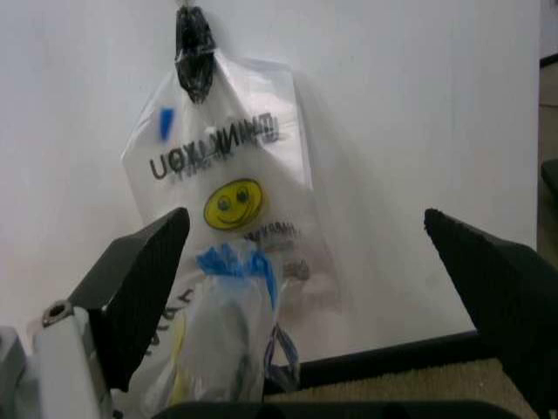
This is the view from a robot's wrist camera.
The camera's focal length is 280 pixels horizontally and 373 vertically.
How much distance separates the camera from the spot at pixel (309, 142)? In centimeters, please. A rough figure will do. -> Around 49 centimeters
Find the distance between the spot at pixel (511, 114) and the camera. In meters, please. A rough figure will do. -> Around 0.44 meters
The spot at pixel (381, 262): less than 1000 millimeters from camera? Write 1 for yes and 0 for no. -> 1
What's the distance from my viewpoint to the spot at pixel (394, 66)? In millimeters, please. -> Around 447 millimeters
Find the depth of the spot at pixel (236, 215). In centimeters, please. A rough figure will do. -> Around 50 centimeters
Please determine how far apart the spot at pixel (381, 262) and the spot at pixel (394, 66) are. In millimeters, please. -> Around 259 millimeters
